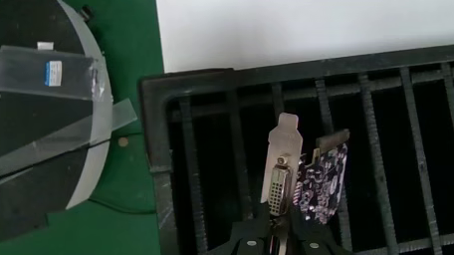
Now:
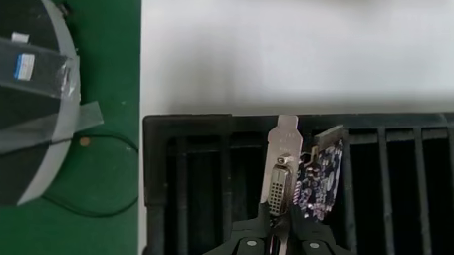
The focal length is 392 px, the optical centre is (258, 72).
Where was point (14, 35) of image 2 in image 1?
[39, 44]
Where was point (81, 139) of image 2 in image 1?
[119, 140]
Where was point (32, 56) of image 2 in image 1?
[59, 62]
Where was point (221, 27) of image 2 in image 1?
out of view
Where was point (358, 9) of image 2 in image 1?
out of view
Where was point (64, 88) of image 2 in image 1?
[94, 89]
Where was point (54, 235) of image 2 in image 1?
[107, 235]
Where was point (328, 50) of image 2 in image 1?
[355, 7]
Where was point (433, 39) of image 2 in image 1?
out of view
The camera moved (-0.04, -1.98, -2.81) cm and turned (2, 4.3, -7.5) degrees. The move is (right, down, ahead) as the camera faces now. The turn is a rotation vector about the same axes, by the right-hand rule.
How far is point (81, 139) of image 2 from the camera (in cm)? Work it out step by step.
In image 1: (119, 140)
Lens distortion: small
Without the rotation = (119, 140) rotated by (-2, -4.3, 7.5) degrees = (75, 135)
Shift in x = 75 - 81 = -6 px, too small to triangulate
Depth ~ 111.9 cm
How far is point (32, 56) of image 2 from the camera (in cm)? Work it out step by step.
In image 1: (59, 62)
Lens distortion: small
Without the rotation = (59, 62) rotated by (-2, -4.3, 7.5) degrees = (23, 47)
Shift in x = 23 - 32 = -9 px, too small to triangulate
Depth ~ 87.7 cm
